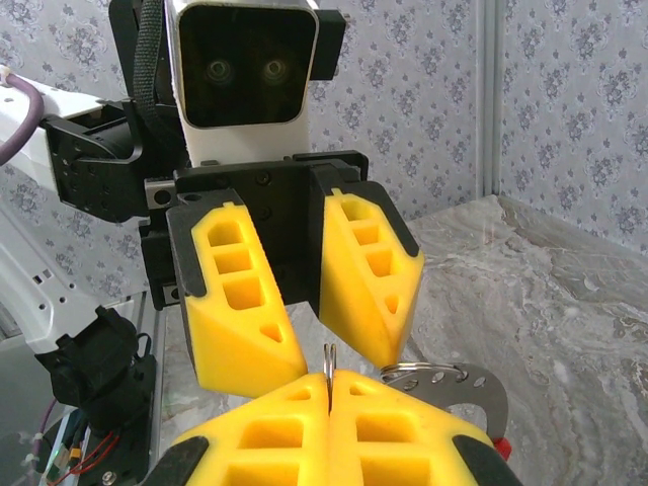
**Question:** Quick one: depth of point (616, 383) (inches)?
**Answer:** About 16.3 in.

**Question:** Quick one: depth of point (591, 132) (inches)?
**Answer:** About 25.2 in.

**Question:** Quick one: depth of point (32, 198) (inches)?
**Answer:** About 25.1 in.

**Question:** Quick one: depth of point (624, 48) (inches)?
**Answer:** About 21.9 in.

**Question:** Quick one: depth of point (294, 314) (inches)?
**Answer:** About 24.2 in.

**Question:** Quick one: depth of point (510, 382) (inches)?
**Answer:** About 17.3 in.

